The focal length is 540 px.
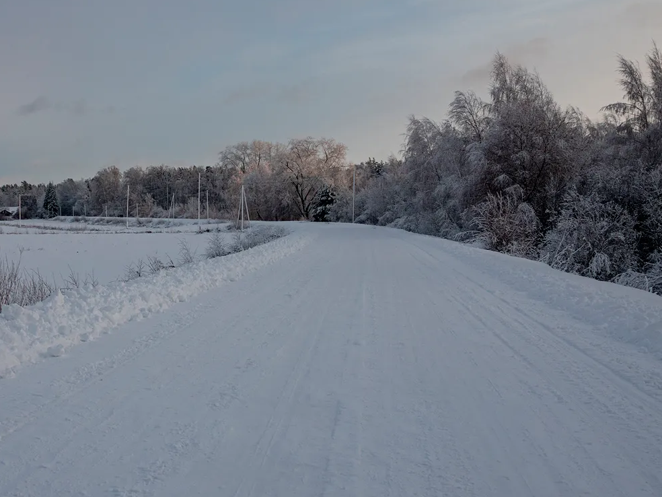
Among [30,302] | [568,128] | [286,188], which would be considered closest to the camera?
[30,302]

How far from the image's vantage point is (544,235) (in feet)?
89.3

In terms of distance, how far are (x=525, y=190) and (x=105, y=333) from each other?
2745cm

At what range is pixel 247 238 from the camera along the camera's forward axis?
29.2 metres

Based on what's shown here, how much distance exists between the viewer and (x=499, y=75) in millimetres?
37443

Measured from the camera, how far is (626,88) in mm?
30953

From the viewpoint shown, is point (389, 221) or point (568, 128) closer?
point (568, 128)

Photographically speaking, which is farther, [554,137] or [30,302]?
[554,137]

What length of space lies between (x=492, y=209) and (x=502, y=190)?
13.0 feet

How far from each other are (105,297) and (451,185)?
96.0 ft

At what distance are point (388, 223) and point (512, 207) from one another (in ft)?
79.6

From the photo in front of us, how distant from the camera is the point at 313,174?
70469mm

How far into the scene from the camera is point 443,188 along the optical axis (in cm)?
3588

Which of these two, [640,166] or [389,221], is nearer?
[640,166]

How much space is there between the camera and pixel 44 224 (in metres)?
70.8

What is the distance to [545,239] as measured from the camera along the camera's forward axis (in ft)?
81.7

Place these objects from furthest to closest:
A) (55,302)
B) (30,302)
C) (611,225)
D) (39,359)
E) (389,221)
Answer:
(389,221) > (611,225) > (30,302) > (55,302) > (39,359)

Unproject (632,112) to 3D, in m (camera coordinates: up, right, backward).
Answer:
(6.94, 14.80, -31.21)

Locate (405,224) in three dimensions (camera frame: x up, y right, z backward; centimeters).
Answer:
(193, 545, -4518)

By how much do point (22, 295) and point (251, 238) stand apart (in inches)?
798

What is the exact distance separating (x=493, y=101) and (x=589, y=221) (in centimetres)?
1756

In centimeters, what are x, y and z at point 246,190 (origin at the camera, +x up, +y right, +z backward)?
(802, -1209, -7449)

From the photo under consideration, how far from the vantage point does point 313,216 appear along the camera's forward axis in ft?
236
